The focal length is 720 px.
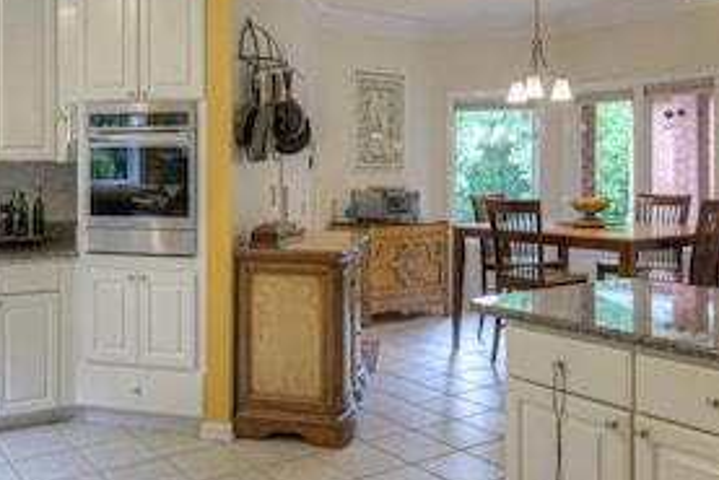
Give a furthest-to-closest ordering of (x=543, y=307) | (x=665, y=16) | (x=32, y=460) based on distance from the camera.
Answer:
(x=665, y=16) → (x=32, y=460) → (x=543, y=307)

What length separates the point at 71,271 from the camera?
11.2 ft

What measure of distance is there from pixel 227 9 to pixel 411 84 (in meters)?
3.77

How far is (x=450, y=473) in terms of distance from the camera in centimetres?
330

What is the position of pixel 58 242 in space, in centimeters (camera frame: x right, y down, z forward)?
(-166, 2, 372)

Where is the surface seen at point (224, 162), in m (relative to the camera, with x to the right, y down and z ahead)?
(-0.65, -0.37, 3.33)

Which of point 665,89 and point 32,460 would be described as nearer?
point 32,460

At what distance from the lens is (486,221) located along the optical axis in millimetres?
5345

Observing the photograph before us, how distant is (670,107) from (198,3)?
4.34 metres

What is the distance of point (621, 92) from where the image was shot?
645 cm

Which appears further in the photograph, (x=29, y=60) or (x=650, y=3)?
(x=650, y=3)

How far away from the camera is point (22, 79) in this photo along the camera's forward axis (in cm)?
338

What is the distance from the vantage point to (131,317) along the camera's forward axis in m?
3.41

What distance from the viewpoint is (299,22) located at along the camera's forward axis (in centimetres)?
510

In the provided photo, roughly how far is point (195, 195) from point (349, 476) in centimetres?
141

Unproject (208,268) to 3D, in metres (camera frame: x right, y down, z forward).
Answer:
(-0.73, 0.13, 3.36)

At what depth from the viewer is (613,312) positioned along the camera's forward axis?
7.24 ft

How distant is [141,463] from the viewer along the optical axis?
309 cm

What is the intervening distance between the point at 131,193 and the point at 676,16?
4658 mm

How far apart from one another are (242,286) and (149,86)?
3.50 feet

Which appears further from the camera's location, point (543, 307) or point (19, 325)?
point (19, 325)

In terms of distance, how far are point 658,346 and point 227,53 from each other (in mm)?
2204

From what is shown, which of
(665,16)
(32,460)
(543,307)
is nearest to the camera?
(543,307)
